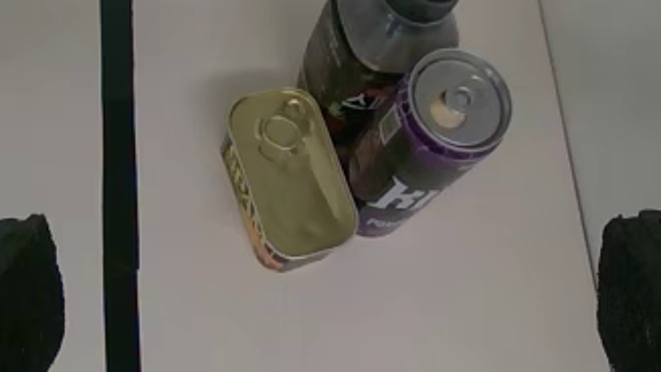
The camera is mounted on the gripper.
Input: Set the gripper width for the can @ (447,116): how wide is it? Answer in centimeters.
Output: Approx. 4.9 centimeters
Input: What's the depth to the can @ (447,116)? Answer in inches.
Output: Approx. 15.0 inches
